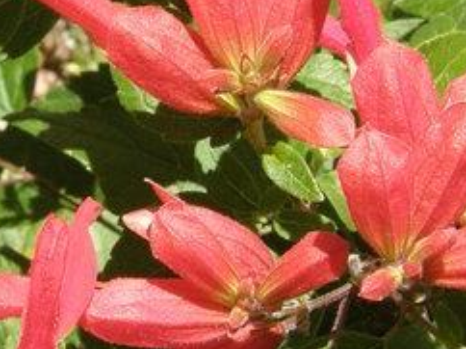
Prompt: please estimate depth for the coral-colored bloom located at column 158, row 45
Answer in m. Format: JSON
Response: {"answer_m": 0.237}

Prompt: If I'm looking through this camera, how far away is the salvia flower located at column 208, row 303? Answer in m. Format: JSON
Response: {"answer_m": 0.240}

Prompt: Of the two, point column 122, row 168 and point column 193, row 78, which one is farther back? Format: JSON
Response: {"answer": "point column 122, row 168"}

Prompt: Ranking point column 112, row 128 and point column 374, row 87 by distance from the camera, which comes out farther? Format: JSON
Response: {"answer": "point column 112, row 128"}

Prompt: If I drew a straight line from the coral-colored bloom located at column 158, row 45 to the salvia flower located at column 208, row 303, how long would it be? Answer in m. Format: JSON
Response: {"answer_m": 0.033}

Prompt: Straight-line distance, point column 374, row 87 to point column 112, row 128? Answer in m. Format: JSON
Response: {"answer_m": 0.079}

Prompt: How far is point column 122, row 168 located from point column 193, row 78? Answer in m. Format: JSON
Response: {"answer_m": 0.060}

